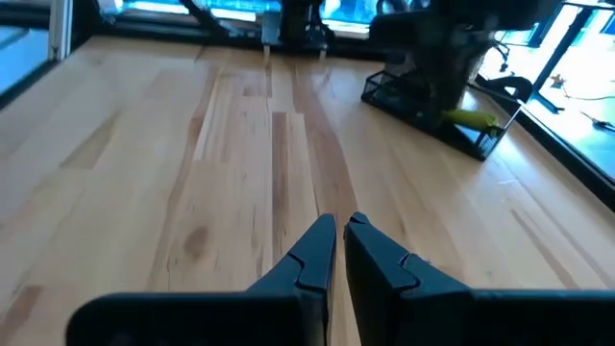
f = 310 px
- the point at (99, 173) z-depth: 12.2 inches
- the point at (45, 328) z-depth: 8.0 inches
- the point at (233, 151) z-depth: 14.3 inches
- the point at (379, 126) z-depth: 17.8 inches
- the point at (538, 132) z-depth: 19.2 inches
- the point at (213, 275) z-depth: 9.7 inches
